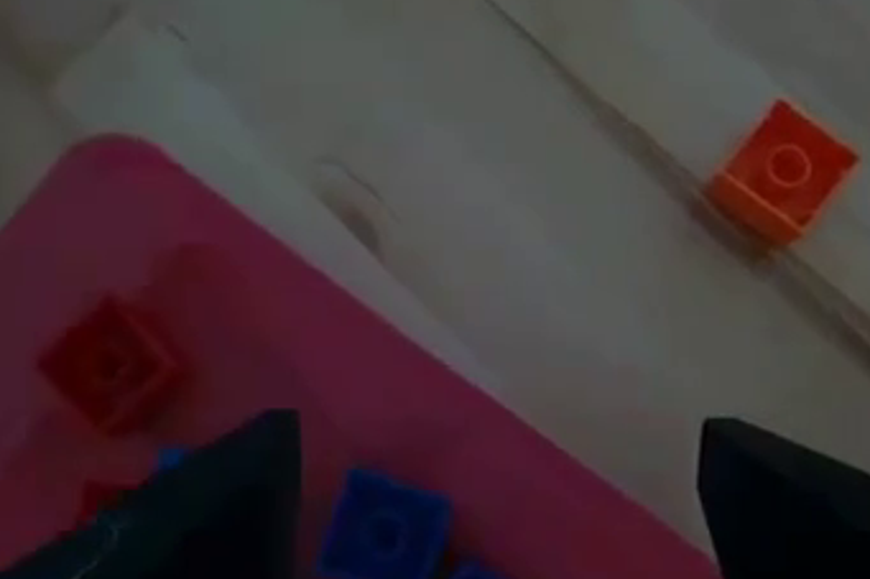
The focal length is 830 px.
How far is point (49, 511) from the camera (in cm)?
26.9
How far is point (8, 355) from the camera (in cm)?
27.8
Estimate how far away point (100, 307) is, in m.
0.252
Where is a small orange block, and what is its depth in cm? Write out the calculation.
Location: (776, 182)
Opposite edges: (744, 225), (818, 127)
Apparent span = √((818 - 744)² + (225 - 127)²) = 123 px
Real span ≈ 3.7 cm
Distance from the camera = focal length × real span / apparent span = 830 × 3.7 / 123 = 25.0 cm
